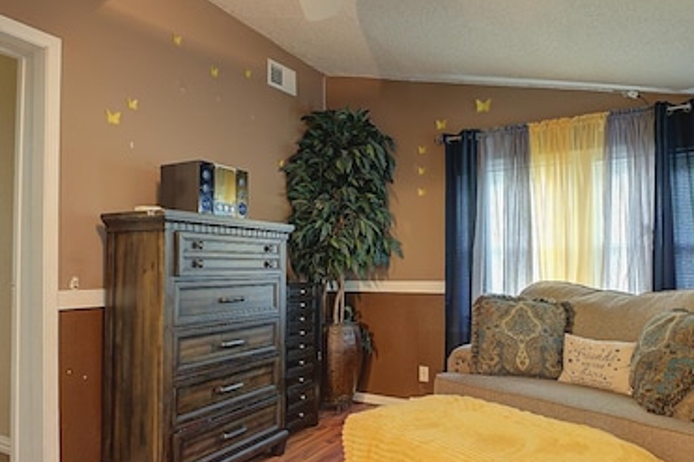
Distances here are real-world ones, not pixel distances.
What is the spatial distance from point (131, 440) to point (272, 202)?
197 cm

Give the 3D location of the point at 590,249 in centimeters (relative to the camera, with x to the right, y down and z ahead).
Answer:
(160, 14, 348)

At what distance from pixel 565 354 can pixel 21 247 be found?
288 centimetres

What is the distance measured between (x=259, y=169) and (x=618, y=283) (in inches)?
98.5

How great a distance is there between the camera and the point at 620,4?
2455 mm

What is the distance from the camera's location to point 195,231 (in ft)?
7.78

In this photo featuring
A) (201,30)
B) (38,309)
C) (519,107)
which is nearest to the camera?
(38,309)

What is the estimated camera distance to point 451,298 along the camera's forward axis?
3.84m

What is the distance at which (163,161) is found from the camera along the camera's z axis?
9.29 feet

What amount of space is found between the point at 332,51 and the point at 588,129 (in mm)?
1844

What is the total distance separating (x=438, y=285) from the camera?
4.00 m

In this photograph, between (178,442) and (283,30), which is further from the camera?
(283,30)

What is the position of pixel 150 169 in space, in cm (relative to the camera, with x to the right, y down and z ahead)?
(-108, -33, 275)

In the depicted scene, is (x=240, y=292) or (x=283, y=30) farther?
(x=283, y=30)

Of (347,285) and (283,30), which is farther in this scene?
(347,285)

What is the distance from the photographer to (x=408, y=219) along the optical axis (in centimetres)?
416

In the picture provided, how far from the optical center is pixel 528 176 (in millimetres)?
3732

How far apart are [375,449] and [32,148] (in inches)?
80.1

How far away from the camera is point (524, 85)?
3.85 meters

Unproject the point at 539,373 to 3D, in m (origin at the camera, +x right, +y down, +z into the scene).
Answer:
(1.08, 0.82, 2.89)

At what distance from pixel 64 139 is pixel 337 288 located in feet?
7.55

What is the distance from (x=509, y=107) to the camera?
391 centimetres

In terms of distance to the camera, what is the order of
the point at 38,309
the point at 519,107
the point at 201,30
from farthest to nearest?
the point at 519,107, the point at 201,30, the point at 38,309
